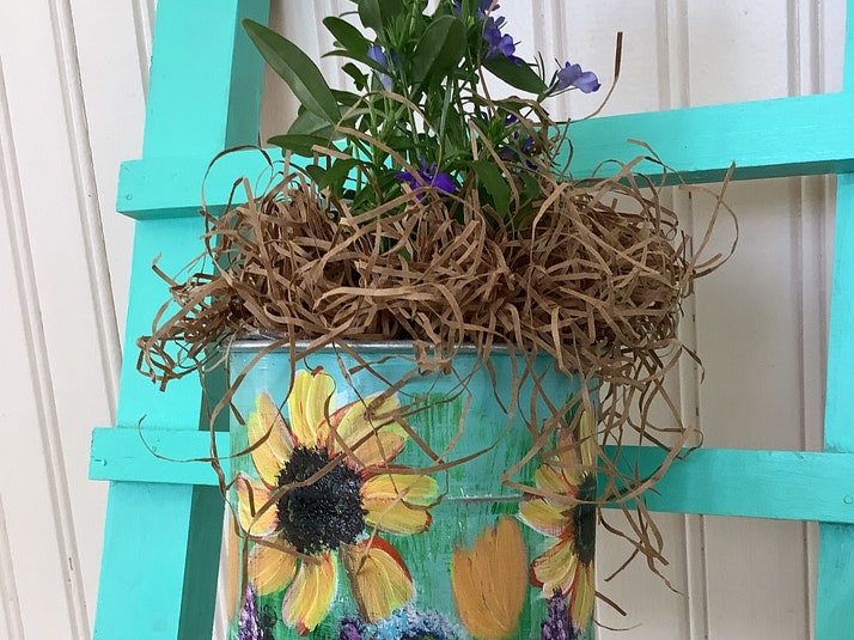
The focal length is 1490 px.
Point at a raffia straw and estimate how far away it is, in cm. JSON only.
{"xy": [462, 297], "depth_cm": 41.1}
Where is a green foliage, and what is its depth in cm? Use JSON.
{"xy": [425, 80], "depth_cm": 42.8}
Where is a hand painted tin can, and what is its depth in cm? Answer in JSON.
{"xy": [407, 579], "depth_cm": 42.5}
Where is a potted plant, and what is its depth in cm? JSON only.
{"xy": [429, 371], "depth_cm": 41.6}
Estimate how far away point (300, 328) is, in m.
0.420
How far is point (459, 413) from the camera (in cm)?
42.5
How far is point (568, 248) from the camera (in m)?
0.427
